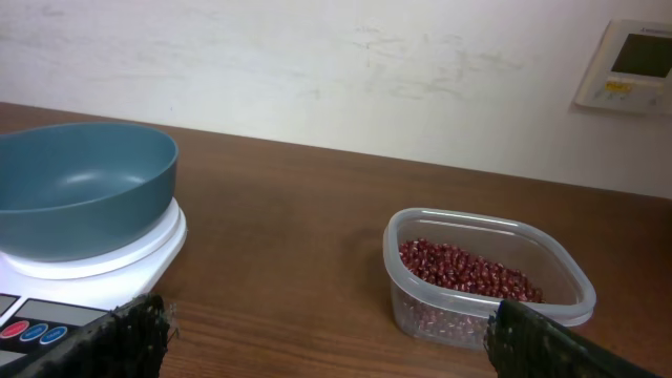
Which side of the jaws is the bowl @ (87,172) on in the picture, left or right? left
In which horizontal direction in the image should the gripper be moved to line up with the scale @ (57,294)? left
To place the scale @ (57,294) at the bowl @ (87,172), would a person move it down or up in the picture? up
